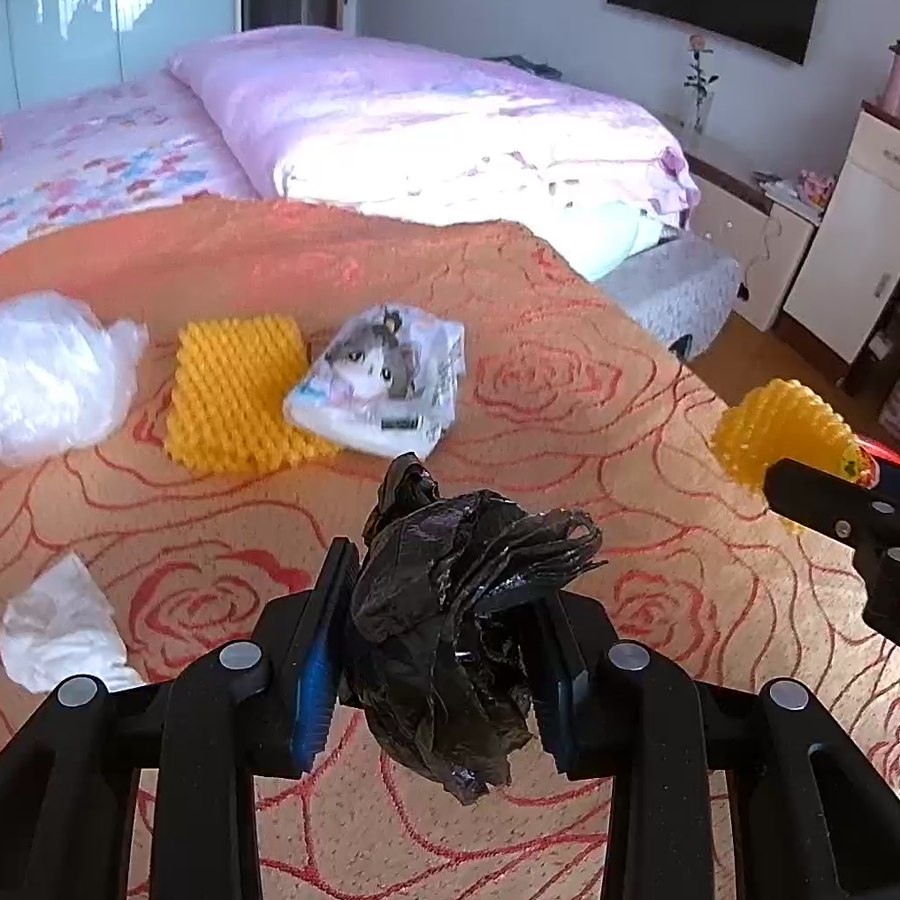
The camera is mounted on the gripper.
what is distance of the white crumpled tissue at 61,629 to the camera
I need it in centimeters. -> Roughly 12.4 cm.
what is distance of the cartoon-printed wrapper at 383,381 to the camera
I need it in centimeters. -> Roughly 20.8 cm.
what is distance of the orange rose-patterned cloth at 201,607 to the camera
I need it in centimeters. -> Roughly 16.6 cm.
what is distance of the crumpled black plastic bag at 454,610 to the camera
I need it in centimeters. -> Roughly 8.4 cm.
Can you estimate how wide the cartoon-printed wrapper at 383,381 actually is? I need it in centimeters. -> It measures about 5.8 cm.
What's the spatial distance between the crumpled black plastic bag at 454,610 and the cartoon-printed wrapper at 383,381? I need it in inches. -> The distance is about 5.3 in.
